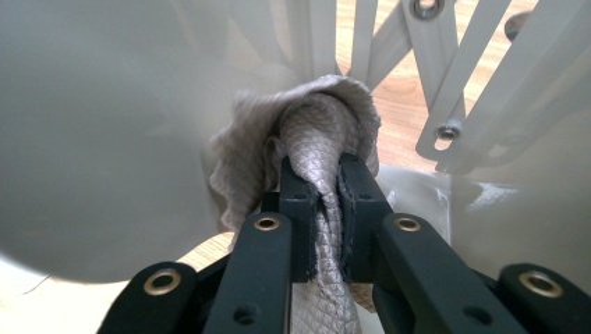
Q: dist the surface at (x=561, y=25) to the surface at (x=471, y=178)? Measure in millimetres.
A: Around 84 mm
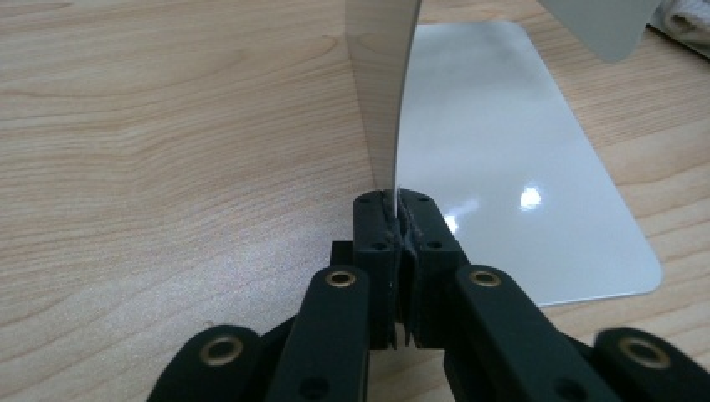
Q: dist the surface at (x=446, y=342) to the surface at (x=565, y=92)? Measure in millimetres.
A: Around 133 mm
